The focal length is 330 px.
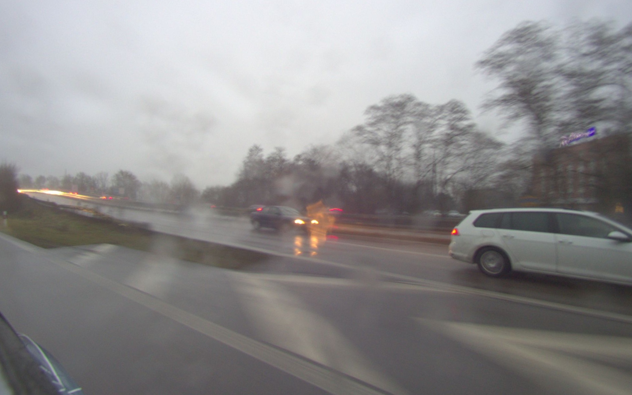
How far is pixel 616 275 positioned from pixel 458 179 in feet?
142

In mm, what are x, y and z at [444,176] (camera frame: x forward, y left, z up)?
(47783, -18383, 2902)

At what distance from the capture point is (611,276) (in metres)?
5.59

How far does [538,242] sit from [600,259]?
2.97 feet

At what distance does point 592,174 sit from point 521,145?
7119 mm

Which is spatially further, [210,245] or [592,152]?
[592,152]

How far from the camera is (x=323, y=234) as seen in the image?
64.8 ft

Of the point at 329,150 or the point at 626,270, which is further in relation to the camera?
the point at 329,150

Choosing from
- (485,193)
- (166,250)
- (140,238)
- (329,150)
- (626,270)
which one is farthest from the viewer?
(329,150)

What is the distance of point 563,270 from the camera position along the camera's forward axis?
5965 millimetres

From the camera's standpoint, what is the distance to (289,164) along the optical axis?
74.9m

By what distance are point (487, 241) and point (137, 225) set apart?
14813 mm

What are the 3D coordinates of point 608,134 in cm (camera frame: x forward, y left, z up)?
(2403, -2089, 441)

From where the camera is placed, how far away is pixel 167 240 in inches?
534

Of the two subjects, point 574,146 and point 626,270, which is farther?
point 574,146

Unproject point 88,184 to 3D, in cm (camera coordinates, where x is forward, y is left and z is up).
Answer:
(6671, 4640, 248)

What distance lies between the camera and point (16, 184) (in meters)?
47.4

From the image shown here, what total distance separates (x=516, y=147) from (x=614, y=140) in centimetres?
781

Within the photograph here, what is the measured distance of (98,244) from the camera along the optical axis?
13.4 m

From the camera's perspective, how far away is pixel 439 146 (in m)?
41.1

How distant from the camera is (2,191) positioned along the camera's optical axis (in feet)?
150

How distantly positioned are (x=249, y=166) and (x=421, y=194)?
6501cm

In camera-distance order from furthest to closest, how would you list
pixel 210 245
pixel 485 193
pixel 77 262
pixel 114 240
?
pixel 485 193 > pixel 114 240 > pixel 210 245 > pixel 77 262
